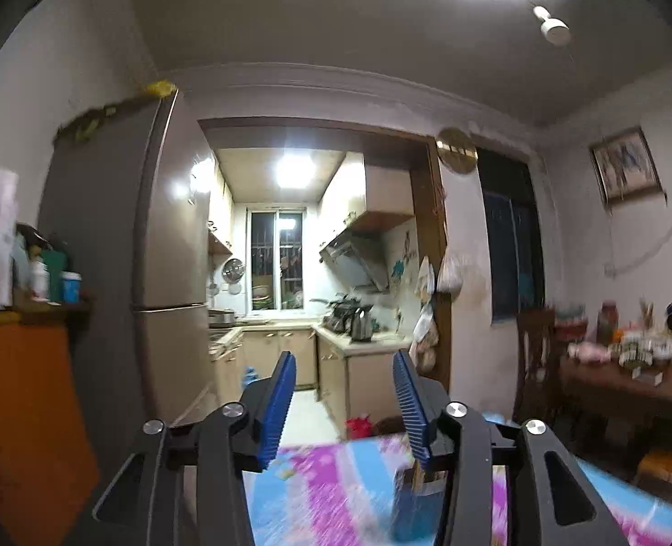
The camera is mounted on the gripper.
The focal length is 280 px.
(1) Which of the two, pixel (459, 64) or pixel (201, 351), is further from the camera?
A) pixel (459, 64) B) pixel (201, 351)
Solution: A) pixel (459, 64)
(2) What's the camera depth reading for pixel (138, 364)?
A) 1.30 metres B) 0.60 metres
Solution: B) 0.60 metres
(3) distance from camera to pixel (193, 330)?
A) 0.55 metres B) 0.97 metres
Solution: B) 0.97 metres
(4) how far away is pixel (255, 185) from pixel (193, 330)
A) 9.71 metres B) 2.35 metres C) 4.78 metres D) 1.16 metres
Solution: B) 2.35 metres
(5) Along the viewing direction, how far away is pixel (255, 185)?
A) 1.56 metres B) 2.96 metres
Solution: B) 2.96 metres
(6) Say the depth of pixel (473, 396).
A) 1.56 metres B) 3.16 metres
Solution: A) 1.56 metres
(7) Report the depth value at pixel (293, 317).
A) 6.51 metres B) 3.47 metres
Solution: B) 3.47 metres
